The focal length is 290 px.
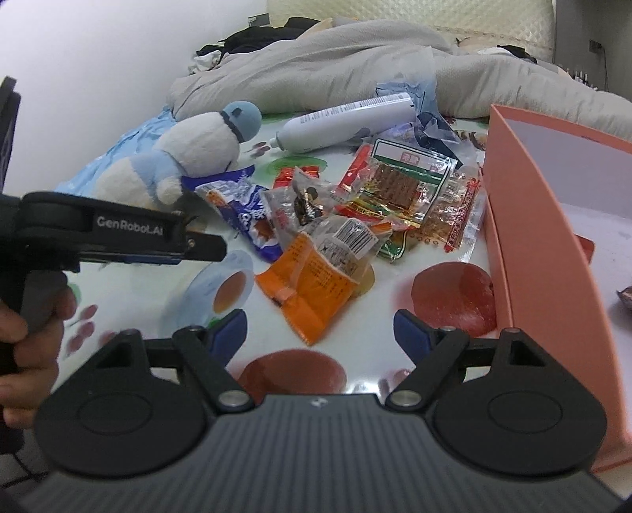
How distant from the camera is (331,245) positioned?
230mm

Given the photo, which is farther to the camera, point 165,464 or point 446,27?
point 446,27

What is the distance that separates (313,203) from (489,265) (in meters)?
0.188

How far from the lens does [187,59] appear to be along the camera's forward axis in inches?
58.47

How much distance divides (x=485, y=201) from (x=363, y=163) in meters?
0.154

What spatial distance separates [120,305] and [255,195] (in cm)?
20.8

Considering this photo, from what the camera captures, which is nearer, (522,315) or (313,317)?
(522,315)

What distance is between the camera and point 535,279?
143mm

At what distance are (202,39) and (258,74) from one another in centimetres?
157.7

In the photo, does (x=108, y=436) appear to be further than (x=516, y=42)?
No

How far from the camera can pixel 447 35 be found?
1261mm

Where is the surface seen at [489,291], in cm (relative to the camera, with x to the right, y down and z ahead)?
(15.1, 4.1, 22.9)

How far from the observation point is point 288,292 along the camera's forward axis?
0.807 ft

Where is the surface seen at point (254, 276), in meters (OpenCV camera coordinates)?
(-0.064, 0.030, 0.275)

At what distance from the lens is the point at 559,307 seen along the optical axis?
0.353ft

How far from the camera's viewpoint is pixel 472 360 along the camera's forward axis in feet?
0.260

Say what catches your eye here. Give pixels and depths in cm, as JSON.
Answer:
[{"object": "salmon-pink cardboard box", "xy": [541, 245], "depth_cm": 13.8}]

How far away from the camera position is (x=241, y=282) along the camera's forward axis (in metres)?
0.270
